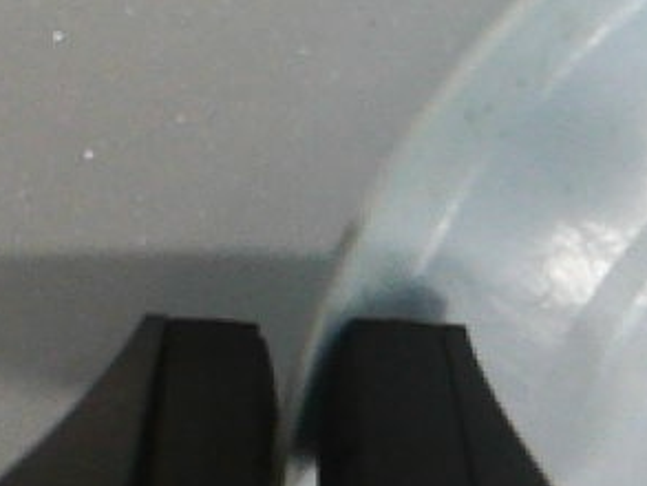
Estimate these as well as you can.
Prompt: Find the real distance, not the image one, between the point at (x=405, y=279) and the point at (x=65, y=224). (in inches)
Response: It comes to 1.5 inches.

Prompt: I want to know how far the point at (x=100, y=76) is from the camera. (in inches)
Response: Looks like 4.3 inches.

Prompt: how far is it the point at (x=460, y=12) to the point at (x=493, y=279)
(in inches)
Response: About 1.2 inches.

